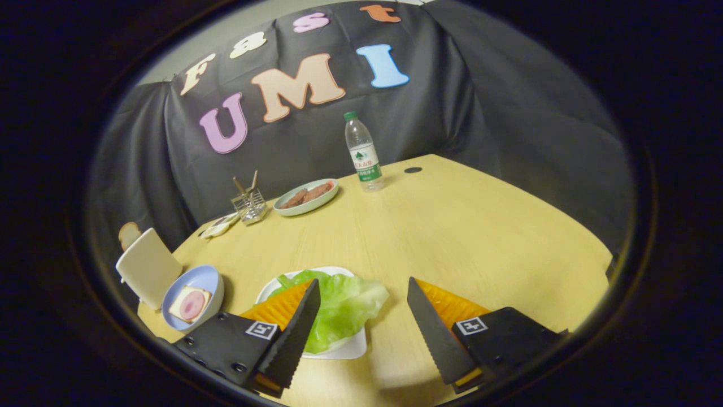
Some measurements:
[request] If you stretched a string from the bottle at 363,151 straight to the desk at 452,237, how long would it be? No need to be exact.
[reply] 32 centimetres.
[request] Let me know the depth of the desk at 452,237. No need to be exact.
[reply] 25 centimetres.
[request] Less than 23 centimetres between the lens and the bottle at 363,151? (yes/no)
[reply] No.
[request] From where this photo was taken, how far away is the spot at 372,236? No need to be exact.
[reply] 31 centimetres.
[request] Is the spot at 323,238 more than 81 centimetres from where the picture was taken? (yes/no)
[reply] No.
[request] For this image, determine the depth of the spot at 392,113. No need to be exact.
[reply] 69 centimetres.
